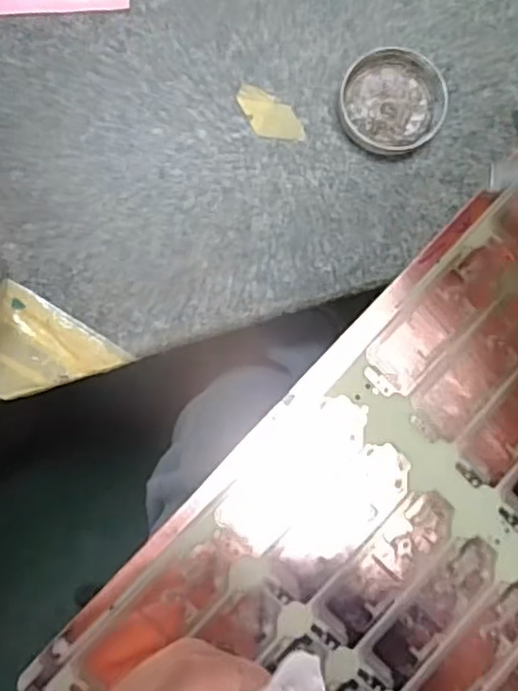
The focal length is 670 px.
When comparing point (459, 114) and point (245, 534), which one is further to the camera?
point (459, 114)

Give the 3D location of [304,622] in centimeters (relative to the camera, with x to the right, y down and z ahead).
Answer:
(1.9, 11.6, 30.8)

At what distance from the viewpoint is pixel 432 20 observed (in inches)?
14.45

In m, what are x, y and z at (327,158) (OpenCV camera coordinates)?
(0.038, -0.105, 0.366)

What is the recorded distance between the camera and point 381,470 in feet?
1.004

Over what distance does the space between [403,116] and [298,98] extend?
0.196 ft

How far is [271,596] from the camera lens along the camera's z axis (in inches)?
11.97

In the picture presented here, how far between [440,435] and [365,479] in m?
0.039

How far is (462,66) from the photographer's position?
368 millimetres

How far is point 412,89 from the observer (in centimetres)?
36.3

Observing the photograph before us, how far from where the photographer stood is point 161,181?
1.167 feet

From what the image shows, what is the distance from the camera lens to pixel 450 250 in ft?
0.986

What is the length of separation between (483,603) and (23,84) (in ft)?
1.131

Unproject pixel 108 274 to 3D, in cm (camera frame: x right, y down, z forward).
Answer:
(-8.1, -3.8, 35.5)

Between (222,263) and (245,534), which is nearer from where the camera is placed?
(245,534)

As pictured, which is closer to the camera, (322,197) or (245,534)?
(245,534)

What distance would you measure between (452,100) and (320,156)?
8.2 cm

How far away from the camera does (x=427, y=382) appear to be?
30.8 cm

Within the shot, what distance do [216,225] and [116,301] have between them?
67 millimetres

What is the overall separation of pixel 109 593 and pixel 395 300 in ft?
0.560

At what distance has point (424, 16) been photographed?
36.7 centimetres
